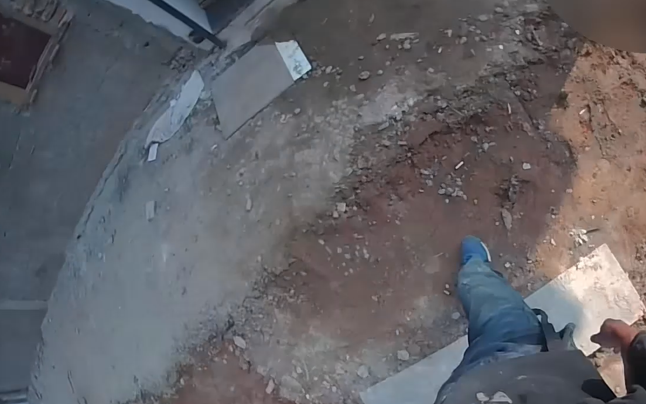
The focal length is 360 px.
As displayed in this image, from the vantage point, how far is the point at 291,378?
1589mm

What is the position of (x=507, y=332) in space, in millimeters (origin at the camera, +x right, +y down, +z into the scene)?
(290, 211, 496)

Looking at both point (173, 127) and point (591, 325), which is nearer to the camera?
point (591, 325)

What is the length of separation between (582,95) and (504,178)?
20.61 inches

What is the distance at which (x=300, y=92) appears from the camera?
65.90 inches

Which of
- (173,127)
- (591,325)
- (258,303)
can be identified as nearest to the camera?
(591,325)

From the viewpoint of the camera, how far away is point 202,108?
1.97 meters

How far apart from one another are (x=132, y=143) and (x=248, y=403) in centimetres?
177.1

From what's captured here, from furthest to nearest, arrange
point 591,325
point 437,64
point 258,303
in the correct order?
point 258,303 → point 437,64 → point 591,325

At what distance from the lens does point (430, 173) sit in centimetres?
138.9

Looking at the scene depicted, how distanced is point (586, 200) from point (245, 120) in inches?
62.66

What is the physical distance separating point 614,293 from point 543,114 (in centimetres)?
76.7

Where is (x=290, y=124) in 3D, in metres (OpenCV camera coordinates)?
(-0.161, -0.355, 1.651)

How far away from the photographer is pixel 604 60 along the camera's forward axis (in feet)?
3.71

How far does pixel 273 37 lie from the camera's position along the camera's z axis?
1.84m

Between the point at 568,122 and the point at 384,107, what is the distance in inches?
30.39

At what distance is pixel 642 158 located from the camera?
0.99m

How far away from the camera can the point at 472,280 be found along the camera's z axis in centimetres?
71.7

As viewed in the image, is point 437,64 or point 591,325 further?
point 437,64

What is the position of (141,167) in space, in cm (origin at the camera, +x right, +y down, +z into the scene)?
(-122.5, -23.9, 217.9)

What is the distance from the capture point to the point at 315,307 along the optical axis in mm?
1540

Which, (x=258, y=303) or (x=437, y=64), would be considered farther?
(x=258, y=303)

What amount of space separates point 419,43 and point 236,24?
1134 millimetres
